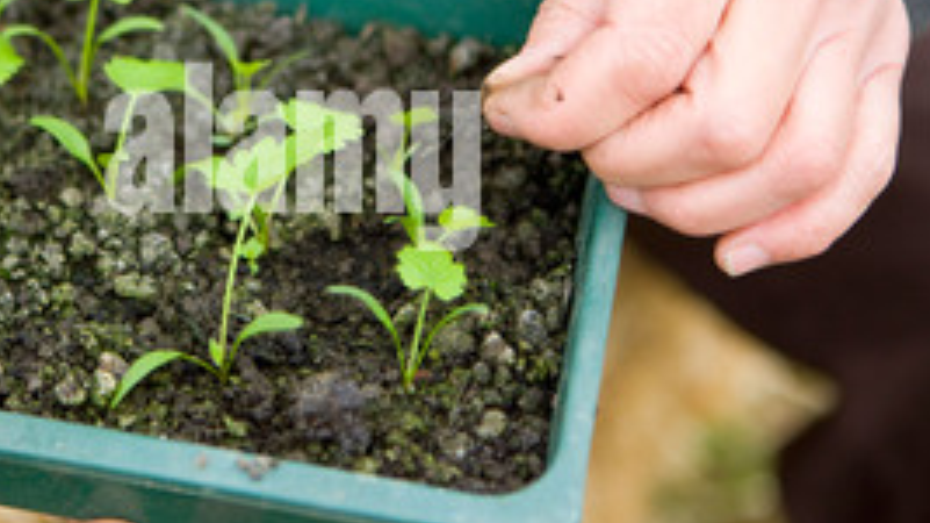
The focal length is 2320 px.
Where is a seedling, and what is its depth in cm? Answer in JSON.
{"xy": [252, 210], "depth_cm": 52.3}
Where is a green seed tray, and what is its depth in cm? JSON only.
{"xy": [47, 444], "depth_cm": 46.0}
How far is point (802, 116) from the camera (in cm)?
48.9
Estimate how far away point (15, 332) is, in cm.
50.1
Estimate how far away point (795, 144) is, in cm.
48.9
